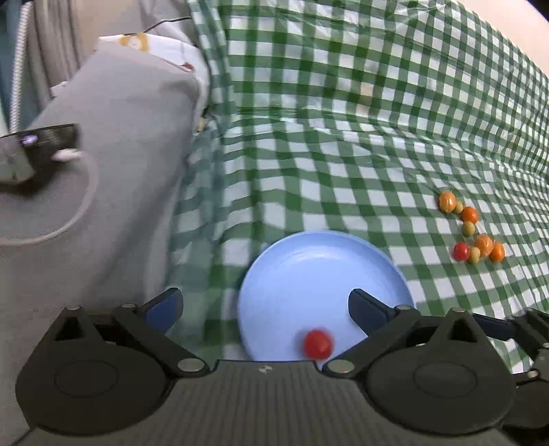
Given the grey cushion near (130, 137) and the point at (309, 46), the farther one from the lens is the point at (309, 46).
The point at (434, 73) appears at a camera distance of 45.7 centimetres.
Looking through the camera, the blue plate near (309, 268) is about 29.2 centimetres away.
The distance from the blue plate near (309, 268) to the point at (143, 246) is 18.6 centimetres.
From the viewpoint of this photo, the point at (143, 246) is 24.5 centimetres away.
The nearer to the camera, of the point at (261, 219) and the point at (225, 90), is the point at (261, 219).
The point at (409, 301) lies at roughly 25.7 centimetres from the camera.
